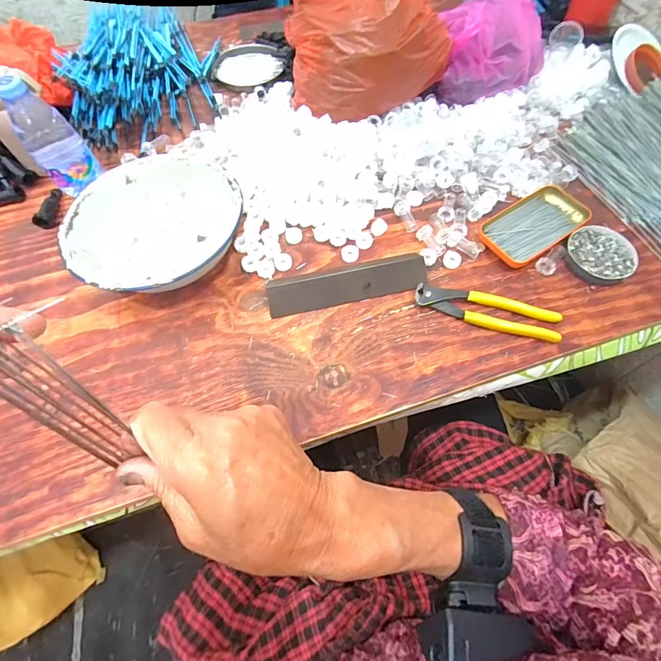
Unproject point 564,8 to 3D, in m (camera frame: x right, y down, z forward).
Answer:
(0.462, -0.633, 0.698)

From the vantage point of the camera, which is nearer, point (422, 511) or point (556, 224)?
point (422, 511)

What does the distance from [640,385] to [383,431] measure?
633 mm

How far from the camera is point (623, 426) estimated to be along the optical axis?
2.539ft

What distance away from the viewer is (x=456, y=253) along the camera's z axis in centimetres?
49.0

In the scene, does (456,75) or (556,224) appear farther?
(456,75)

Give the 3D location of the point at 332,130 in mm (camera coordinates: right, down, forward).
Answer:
(4, -295, 557)

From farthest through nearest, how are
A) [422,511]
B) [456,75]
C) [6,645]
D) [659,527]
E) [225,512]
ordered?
[6,645]
[659,527]
[456,75]
[422,511]
[225,512]

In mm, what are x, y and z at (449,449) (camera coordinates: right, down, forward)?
(166, 159, 554)

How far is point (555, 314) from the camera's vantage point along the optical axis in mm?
440

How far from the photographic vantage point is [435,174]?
541 mm

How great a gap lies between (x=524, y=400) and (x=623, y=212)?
0.763 meters

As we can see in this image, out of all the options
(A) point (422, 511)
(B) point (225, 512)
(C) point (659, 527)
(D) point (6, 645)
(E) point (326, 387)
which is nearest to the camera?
(B) point (225, 512)

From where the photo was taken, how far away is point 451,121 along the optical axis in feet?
1.821

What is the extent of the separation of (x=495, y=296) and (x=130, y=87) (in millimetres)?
642

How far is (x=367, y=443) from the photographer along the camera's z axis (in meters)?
1.097

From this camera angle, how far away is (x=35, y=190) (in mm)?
606

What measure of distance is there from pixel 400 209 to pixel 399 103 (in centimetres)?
18.4

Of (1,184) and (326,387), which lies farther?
(1,184)

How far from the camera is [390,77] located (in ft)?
1.699

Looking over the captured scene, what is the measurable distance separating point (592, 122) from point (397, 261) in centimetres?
41.1

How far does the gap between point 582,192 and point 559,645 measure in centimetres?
53.2

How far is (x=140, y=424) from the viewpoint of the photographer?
0.234m
